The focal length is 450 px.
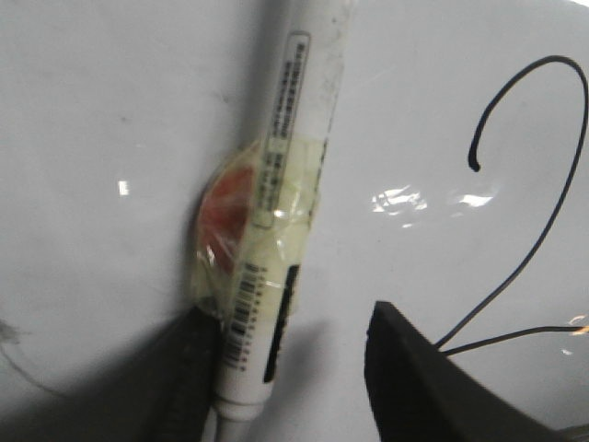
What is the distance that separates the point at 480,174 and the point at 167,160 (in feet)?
0.33

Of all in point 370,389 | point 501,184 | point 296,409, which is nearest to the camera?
point 370,389

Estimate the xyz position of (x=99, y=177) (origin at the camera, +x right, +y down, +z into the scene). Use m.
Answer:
(-0.045, -0.006, 0.106)

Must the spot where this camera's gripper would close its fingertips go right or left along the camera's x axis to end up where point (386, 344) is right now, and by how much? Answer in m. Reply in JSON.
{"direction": "right", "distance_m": 0.019}

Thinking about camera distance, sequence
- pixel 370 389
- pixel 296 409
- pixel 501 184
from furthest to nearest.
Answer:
pixel 501 184, pixel 296 409, pixel 370 389

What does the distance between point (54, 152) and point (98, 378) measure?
55mm

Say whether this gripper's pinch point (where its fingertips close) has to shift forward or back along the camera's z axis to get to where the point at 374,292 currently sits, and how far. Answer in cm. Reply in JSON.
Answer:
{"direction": "forward", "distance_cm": 2.3}

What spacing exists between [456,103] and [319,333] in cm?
8.3

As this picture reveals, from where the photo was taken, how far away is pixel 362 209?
0.13 m

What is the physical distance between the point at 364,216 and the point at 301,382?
0.05 m

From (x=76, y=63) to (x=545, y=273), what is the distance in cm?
16.6

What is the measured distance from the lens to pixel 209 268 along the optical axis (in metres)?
0.10

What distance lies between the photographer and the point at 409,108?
13.8 cm

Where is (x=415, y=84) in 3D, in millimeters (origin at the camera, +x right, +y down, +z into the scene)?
(36, -36, 138)

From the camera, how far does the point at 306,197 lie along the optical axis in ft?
0.31

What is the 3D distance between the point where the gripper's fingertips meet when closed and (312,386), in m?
0.03

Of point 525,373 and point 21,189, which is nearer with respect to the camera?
point 21,189

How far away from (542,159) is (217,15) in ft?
0.40

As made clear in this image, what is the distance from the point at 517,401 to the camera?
167 mm

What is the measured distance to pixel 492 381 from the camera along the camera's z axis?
6.31 inches

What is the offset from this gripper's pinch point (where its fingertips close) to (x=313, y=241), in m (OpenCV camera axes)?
(0.006, -0.022, 0.012)

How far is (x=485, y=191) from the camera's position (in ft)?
0.50

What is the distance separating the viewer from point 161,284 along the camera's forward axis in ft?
0.38

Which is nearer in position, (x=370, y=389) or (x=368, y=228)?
(x=370, y=389)

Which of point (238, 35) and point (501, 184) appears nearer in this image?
point (238, 35)

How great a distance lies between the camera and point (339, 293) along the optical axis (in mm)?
134

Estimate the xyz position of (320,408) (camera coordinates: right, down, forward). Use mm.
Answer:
(8, 62, 137)
